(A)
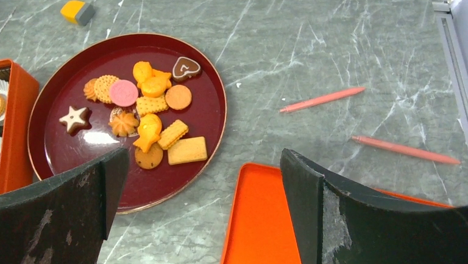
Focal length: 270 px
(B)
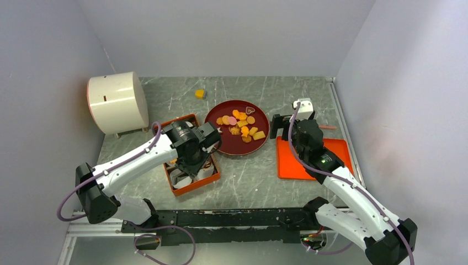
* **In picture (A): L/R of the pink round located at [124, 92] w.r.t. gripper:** left
